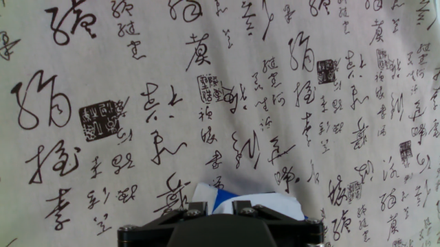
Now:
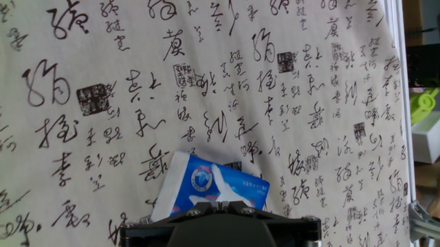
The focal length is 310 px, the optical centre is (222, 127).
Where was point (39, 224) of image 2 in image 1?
out of view
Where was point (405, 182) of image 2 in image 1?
out of view
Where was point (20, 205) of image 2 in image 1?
out of view
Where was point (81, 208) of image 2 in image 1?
out of view
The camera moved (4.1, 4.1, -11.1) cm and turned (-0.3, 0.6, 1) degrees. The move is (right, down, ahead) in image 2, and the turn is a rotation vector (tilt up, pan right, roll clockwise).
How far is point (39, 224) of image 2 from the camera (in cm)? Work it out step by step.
Same point in image 1: out of view, so can't triangulate
Estimated depth ≈ 36.5 cm
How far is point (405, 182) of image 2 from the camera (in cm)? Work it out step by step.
Same point in image 1: out of view, so can't triangulate
Estimated depth ≈ 72.5 cm
